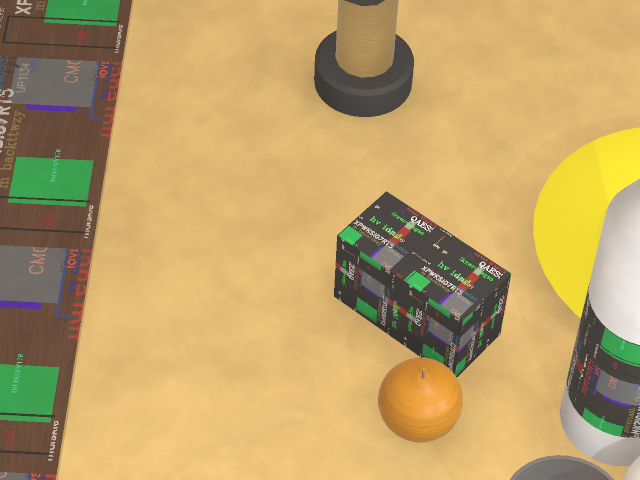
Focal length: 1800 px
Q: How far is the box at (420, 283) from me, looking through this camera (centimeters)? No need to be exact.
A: It's 137cm away.
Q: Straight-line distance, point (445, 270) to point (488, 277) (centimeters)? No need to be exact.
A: I get 3cm.
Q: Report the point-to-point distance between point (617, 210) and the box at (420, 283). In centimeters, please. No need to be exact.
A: I'd say 21cm.
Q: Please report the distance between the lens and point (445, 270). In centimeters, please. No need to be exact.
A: Close to 138cm.
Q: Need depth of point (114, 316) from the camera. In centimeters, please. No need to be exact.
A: Its depth is about 144cm.
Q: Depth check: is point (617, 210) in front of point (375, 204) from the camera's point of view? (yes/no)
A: yes
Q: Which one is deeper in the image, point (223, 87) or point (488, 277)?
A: Point (223, 87).
